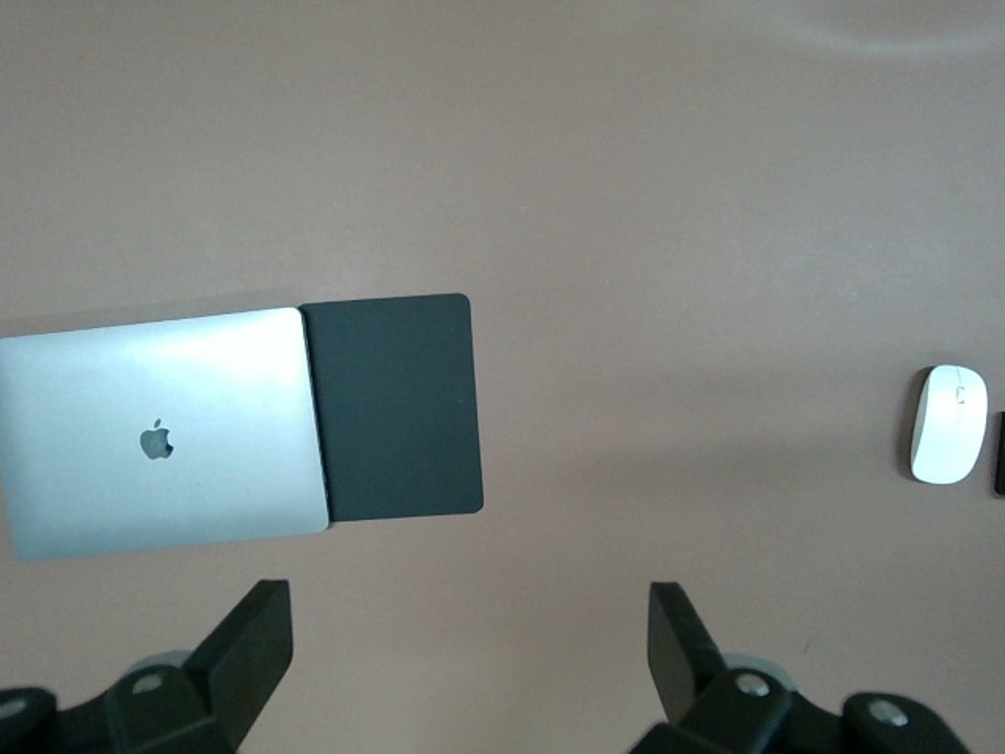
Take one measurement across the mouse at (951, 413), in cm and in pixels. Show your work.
True span ≈ 11.2 cm
Endpoints: (940, 483), (959, 366)
Span in the image = sqrt((959 - 940)^2 + (483 - 366)^2) = 119 px
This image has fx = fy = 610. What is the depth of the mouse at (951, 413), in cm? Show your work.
Distance = focal length * true span / span in the image = 610 * 11.2 / 119 = 57.4 cm
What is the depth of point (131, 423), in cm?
56.3
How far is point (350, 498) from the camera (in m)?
0.581
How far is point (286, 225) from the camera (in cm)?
55.9
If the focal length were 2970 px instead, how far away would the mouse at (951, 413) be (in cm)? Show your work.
Distance = focal length * true span / span in the image = 2970 * 11.2 / 119 = 279.5 cm
